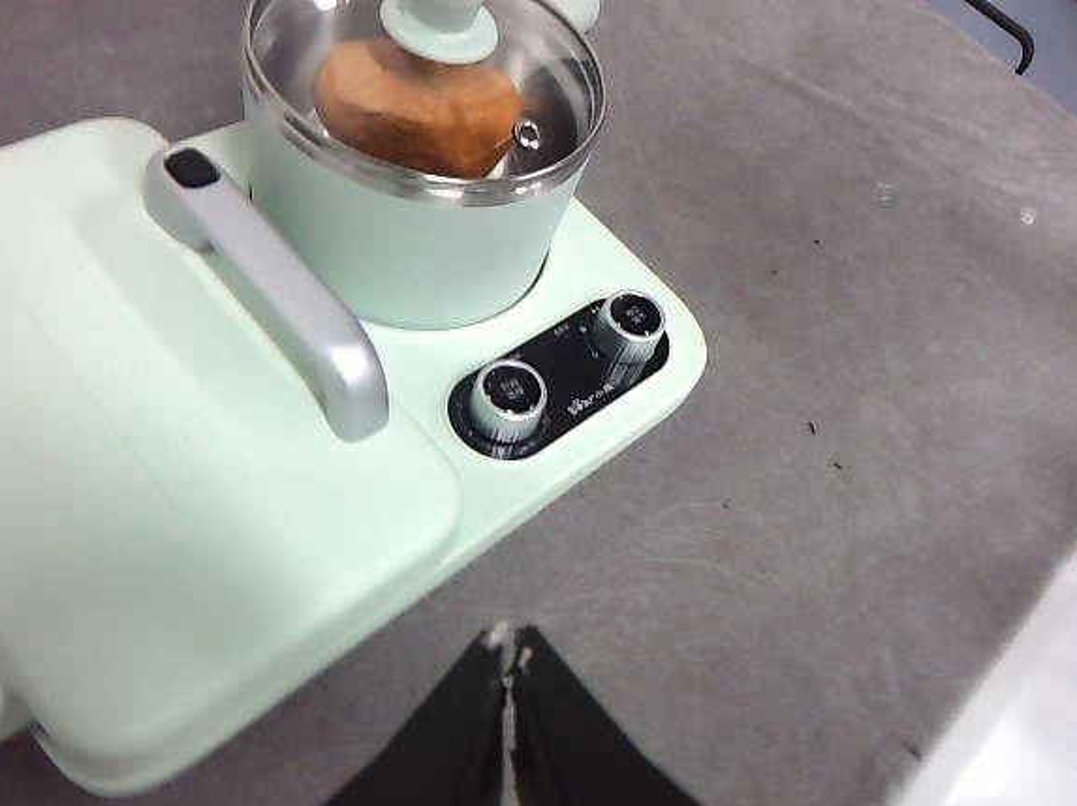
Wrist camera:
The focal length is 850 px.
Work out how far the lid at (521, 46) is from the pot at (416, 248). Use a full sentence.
distance from the lid at (521, 46) to the pot at (416, 248) is roughly 0.114 metres
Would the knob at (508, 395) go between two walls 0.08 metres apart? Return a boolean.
true
